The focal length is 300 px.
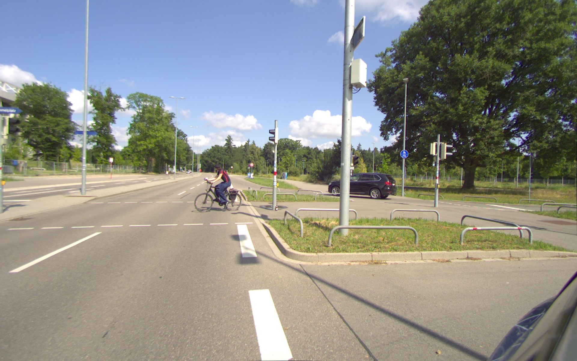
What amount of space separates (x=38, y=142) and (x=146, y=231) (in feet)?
245

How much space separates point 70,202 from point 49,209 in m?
2.23

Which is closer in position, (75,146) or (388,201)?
(388,201)

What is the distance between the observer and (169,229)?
7551mm

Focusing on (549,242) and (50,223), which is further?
(50,223)

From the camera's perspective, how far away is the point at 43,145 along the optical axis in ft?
211

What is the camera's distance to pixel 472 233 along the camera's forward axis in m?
7.36

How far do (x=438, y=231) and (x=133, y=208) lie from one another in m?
10.8

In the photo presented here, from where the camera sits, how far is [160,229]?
7.49 meters

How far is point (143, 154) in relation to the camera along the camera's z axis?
79.9 metres

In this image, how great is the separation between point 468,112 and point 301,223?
867 inches

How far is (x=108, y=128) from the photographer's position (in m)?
77.9

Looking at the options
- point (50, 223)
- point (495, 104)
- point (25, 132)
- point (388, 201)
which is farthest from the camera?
point (25, 132)

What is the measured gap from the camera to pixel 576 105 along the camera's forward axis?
2648cm

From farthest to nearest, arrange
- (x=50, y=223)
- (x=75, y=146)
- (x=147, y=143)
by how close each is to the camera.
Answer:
(x=147, y=143) > (x=75, y=146) > (x=50, y=223)

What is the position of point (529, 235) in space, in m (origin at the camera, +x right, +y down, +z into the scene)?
(6.41, 1.46, 7.79)

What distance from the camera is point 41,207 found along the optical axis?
11688 millimetres

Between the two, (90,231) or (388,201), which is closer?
(90,231)

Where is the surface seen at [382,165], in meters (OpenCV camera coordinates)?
(20.69, -2.32, 63.12)

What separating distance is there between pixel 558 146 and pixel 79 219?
32.1 m

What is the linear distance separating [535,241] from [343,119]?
16.9ft

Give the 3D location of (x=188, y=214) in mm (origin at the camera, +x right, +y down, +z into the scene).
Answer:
(-3266, 1229, 10163)

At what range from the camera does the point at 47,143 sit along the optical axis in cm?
6386
